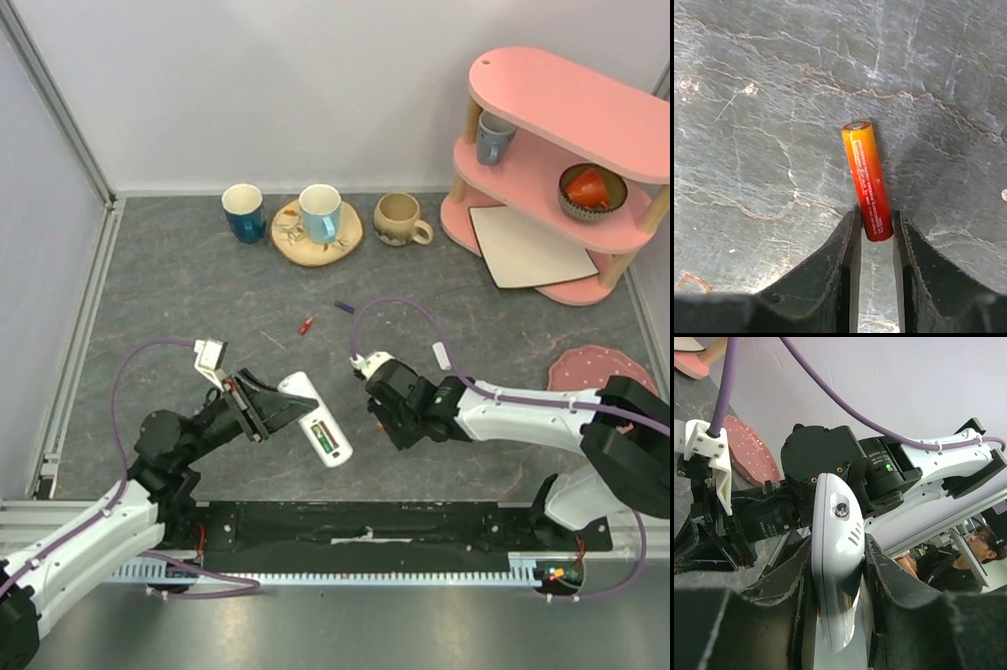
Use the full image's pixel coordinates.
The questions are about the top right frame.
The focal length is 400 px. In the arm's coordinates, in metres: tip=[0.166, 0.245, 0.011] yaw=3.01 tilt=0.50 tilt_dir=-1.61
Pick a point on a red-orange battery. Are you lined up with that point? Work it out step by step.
Red-orange battery: at (867, 182)
Where the gripper would land: (875, 221)
Error right in the picture ~ -0.002 m
Error up in the picture ~ 0.018 m
Picture right, in the arm's axes = (cos(yaw), sin(yaw)) = (cos(3.01), sin(3.01)) = (-0.991, 0.131)
Picture up, in the arm's axes = (-sin(yaw), cos(yaw)) = (-0.131, -0.991)
Move = error right * picture right + error up * picture up = -0.002 * (-0.991, 0.131) + 0.018 * (-0.131, -0.991) = (0.000, -0.018) m
New position = tip + move = (0.166, 0.245) + (0.000, -0.018) = (0.166, 0.227) m
Distance to move = sqrt(0.000**2 + (-0.018)**2) = 0.018 m
Lined up (within 0.02 m)? 0.018 < 0.02, so yes
